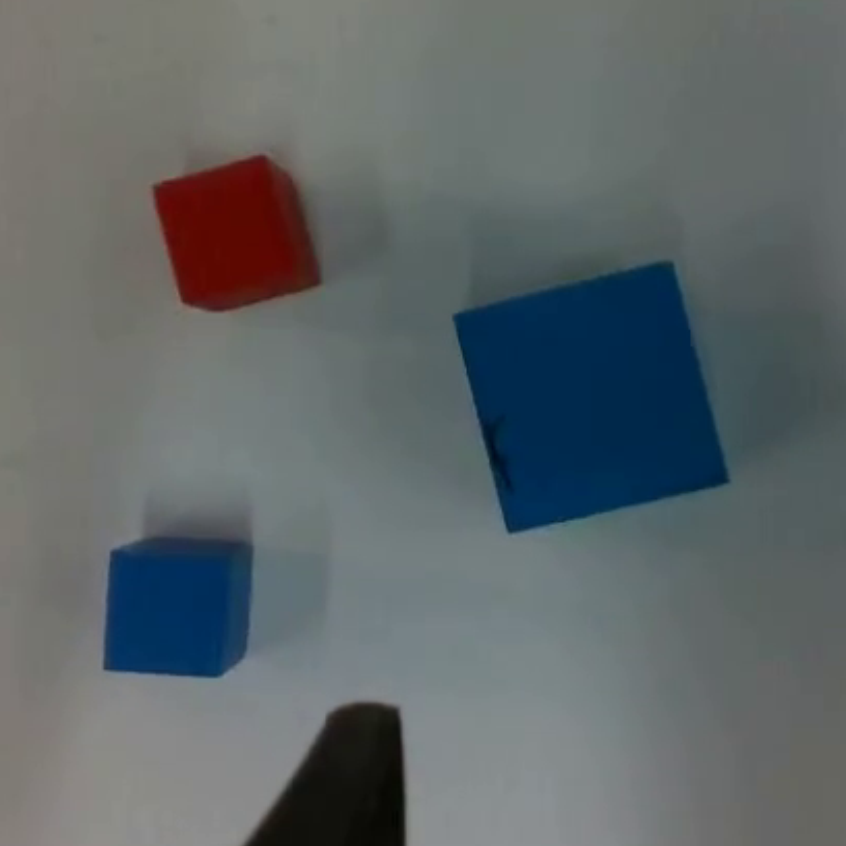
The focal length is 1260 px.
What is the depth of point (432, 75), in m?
0.324
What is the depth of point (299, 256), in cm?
30.4
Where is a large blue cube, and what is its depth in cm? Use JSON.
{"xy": [587, 395], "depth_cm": 26.8}
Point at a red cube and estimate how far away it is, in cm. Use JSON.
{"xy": [235, 231], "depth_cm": 29.8}
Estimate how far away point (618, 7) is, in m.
0.320
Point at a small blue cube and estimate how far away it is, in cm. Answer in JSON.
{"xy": [177, 606], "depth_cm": 29.6}
